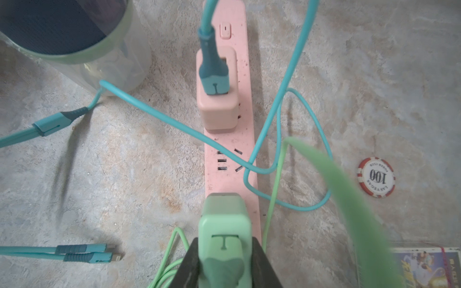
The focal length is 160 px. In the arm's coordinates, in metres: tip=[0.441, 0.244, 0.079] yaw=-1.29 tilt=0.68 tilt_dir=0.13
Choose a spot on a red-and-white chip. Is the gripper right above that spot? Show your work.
Red-and-white chip: pixel (375, 171)
Where the gripper would land: (224, 245)
Gap right in the image ≈ 0.177 m
Gap up in the image ≈ 0.050 m
Image right, in the arm's axes = (cos(yaw), sin(yaw)) = (cos(-1.29), sin(-1.29)) = (0.277, -0.961)
Image up, in the arm's axes = (-sin(yaw), cos(yaw)) = (0.961, 0.277)
Move = gap right × image right + gap up × image up = 0.177 × (0.277, -0.961) + 0.050 × (0.961, 0.277) = (0.097, -0.156) m
Goal = tip + move = (0.441, 0.244) + (0.097, -0.156) = (0.538, 0.088) m
Length of the move = √(0.097² + (-0.156)²) = 0.184 m
Lined up (within 0.02 m)? 0.184 ≥ 0.02, so no
